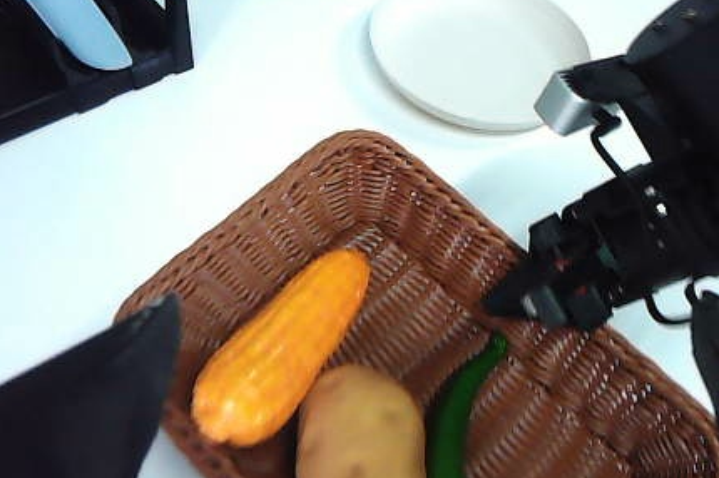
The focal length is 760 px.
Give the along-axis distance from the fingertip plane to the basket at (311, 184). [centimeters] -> 32.5
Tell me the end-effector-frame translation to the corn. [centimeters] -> left 8.5 / down 16.0 / forward 23.6
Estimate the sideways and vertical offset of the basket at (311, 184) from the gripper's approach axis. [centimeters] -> left 7.9 / down 10.5
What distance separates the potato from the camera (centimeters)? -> 37.3
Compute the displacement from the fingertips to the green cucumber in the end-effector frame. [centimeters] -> right 0.7 / down 21.9 / forward 21.9
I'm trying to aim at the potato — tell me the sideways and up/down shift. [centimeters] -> left 3.8 / down 19.3
